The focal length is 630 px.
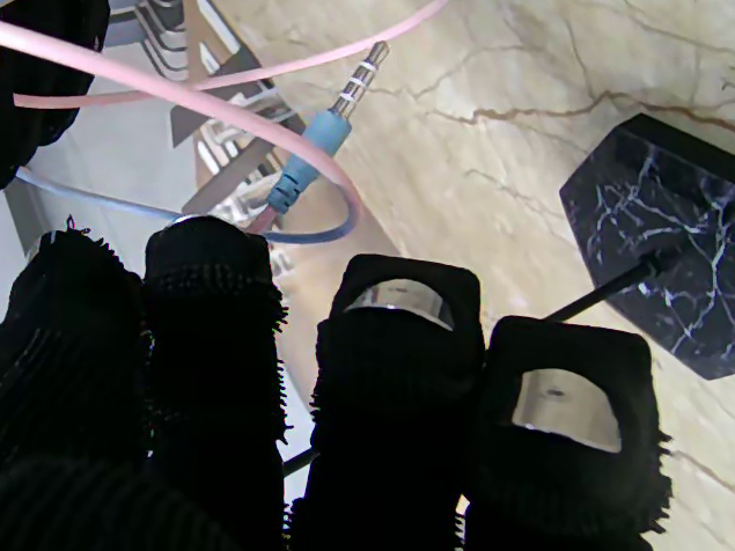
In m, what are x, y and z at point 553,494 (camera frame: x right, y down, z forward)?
(0.021, 0.026, 0.083)

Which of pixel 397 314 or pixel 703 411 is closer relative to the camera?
pixel 397 314

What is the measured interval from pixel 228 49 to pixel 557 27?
0.549 meters

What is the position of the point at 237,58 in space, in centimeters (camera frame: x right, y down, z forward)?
(-14.8, -24.9, 70.5)

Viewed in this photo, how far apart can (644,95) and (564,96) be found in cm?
3.9

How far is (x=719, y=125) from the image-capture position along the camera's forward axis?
219mm

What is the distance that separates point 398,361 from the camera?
96 mm

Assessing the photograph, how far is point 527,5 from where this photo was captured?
0.863 feet

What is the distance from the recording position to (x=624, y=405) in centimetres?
8.9

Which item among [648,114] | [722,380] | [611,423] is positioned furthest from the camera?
[722,380]

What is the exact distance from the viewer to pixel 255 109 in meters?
0.673

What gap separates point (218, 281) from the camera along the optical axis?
0.321ft

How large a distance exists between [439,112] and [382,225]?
0.193 metres

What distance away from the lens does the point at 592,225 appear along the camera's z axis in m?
0.273

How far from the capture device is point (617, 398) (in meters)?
0.090

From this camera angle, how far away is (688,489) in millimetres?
344

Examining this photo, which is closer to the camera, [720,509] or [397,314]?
[397,314]

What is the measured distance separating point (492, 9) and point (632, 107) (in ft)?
0.248

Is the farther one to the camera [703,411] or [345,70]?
[345,70]

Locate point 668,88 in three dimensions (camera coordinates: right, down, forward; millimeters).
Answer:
(93, -60, 229)

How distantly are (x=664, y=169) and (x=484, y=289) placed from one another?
0.702ft

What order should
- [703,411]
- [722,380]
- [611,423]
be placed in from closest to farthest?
[611,423]
[722,380]
[703,411]

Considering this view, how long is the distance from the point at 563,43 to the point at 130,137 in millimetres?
511
